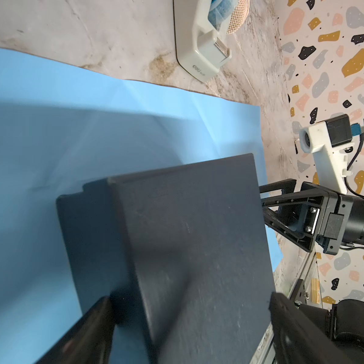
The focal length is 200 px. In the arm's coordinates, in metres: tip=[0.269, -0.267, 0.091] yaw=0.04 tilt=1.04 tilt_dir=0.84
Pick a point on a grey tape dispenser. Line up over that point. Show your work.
Grey tape dispenser: at (202, 47)
Spot straight below the gripper: (184, 309)
Offset right in the image: about 0.064 m
Offset up in the image: about 0.209 m
Image right, in the arm's axes = (cos(yaw), sin(yaw)) = (cos(0.04), sin(0.04)) = (0.999, 0.040)
Image up, in the arm's axes = (-sin(yaw), cos(yaw)) = (-0.040, 0.999)
Move = offset right * image right + offset up * image up = 0.064 * (0.999, 0.040) + 0.209 * (-0.040, 0.999) = (0.056, 0.211) m
Target = tip + move = (0.269, -0.267) + (0.056, 0.211) = (0.325, -0.056) m
Distance to move = sqrt(0.056^2 + 0.211^2) = 0.218 m
Lined up before the move (within 0.02 m)? 0.218 >= 0.02, so no
